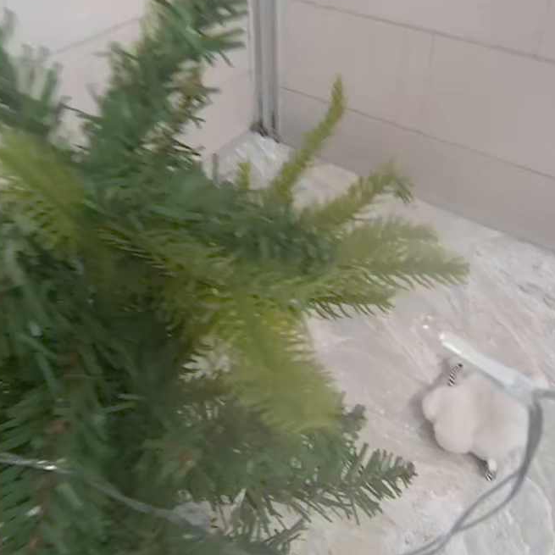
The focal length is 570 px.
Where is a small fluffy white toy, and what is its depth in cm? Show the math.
Pixel: (479, 420)
Endpoints: (451, 451), (500, 387)
Apparent size = √((500 - 451)² + (451 - 387)²) = 81 px
Actual size ≈ 6.9 cm
Distance from the camera = focal length × actual size / apparent size = 570 × 6.9 / 81 = 48.6 cm
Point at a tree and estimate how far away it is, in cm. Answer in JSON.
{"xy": [66, 314], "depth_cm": 18.9}
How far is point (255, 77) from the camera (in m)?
0.844
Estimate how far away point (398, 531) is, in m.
0.438
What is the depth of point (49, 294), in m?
0.185
